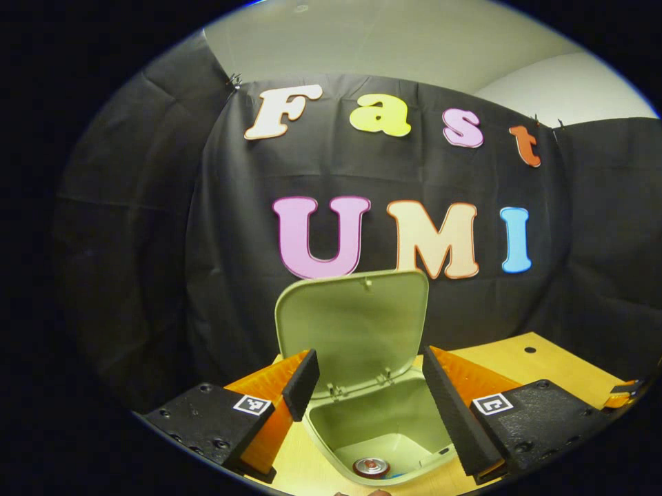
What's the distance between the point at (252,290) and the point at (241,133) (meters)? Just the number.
0.630
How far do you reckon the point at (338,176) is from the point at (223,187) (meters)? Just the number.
0.397
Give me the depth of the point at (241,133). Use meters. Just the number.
0.658
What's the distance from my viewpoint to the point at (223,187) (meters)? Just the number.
0.668
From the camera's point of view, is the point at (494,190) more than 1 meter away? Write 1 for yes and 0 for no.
0
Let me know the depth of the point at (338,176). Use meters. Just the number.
0.655
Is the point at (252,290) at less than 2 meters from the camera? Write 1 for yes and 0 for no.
1
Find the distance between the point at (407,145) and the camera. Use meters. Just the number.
0.653
